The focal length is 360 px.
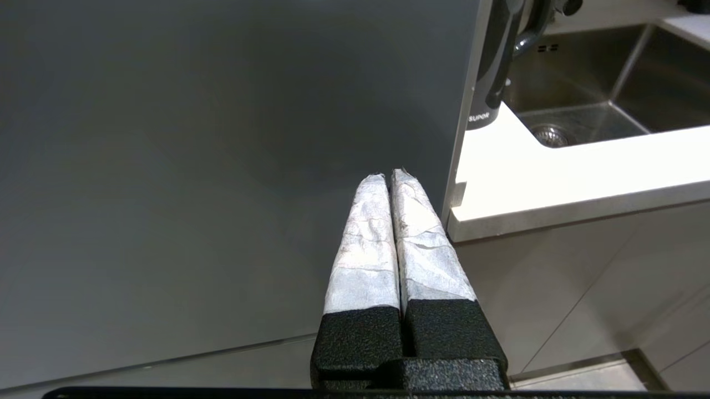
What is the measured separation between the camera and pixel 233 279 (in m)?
0.280

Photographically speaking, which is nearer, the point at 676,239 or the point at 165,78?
the point at 165,78

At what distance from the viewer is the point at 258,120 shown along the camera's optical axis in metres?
0.188

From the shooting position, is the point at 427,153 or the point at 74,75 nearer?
the point at 74,75

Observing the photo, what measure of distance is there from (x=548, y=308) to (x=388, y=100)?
0.665 metres

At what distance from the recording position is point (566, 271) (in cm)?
59.6

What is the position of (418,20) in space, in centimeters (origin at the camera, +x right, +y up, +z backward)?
(2.9, 8.6, -16.6)

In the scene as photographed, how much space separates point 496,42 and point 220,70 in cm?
39.9

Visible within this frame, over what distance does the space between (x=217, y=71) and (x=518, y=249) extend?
471 mm

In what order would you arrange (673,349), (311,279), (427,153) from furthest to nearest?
(673,349) → (311,279) → (427,153)

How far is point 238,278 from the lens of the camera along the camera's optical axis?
11.04 inches

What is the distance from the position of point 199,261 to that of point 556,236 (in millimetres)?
469

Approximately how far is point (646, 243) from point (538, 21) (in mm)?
392

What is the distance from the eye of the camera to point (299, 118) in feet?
0.628

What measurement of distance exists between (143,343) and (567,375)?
119.7 cm

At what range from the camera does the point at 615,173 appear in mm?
461

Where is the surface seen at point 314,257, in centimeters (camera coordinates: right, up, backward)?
(-3.2, -4.0, -27.7)

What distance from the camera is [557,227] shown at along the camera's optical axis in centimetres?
49.2

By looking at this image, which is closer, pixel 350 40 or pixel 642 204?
pixel 350 40

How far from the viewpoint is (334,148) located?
0.683 ft

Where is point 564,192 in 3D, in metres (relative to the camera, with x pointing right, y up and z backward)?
(0.256, 0.016, -0.440)

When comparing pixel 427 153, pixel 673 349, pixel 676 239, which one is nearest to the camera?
pixel 427 153

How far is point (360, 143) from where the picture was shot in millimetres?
209
